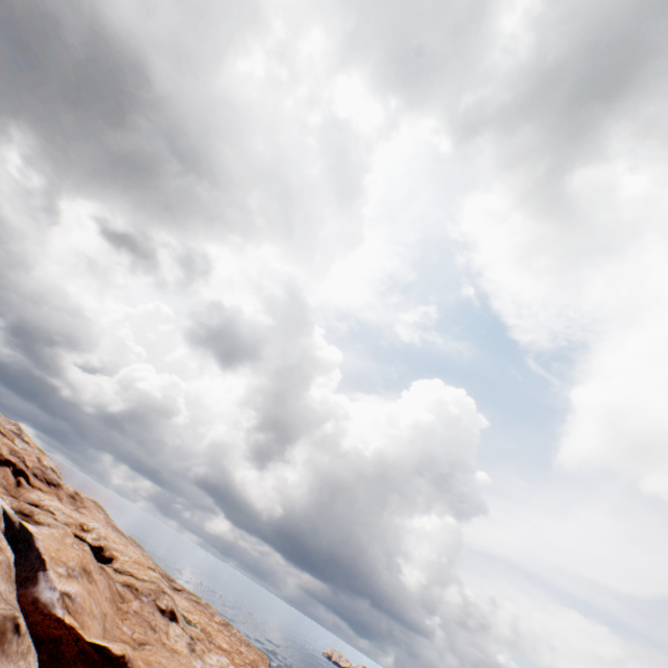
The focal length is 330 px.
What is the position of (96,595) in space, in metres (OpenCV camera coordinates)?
(-17.45, 19.22, 24.55)

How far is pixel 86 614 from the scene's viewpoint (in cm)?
2181

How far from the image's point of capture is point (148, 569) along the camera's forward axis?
118 feet

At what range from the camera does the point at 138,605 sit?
28.9m

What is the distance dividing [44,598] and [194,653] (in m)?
17.2

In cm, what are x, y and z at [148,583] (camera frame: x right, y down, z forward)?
(-1782, 2404, 3212)

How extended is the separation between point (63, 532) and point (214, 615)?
37.0 metres

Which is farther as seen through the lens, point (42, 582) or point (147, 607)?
point (147, 607)

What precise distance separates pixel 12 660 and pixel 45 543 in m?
10.2

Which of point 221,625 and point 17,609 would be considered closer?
point 17,609

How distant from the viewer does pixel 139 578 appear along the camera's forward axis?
31859 millimetres

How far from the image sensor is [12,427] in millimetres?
52781

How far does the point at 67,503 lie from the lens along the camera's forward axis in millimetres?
44719

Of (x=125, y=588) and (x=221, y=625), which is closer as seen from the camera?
(x=125, y=588)

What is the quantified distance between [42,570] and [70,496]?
31.4 meters

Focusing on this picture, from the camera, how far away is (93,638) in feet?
70.3

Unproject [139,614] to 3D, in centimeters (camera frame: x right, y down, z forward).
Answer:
(-1653, 2380, 2836)

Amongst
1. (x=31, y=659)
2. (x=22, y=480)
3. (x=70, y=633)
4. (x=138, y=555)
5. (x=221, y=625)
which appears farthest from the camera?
(x=221, y=625)

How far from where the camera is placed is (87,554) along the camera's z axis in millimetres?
25891

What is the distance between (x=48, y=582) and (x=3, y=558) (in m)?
3.95

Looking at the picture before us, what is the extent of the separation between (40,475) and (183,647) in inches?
1161

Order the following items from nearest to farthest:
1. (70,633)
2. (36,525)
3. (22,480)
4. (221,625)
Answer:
1. (70,633)
2. (36,525)
3. (22,480)
4. (221,625)

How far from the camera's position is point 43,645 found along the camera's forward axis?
62.5 feet
